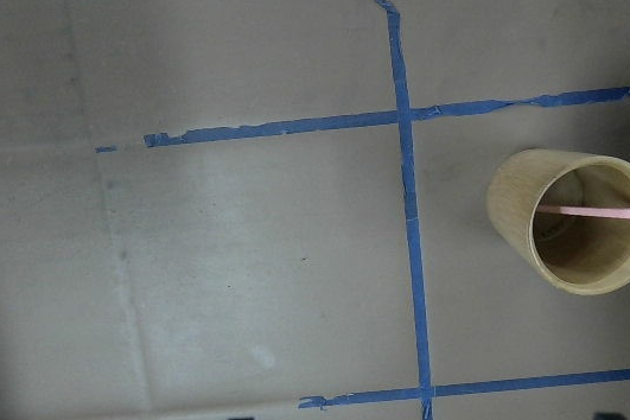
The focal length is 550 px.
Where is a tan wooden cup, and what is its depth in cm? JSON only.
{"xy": [586, 255], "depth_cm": 38.4}
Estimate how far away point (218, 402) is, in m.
0.48
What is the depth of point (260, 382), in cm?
48.0
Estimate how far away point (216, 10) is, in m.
0.42
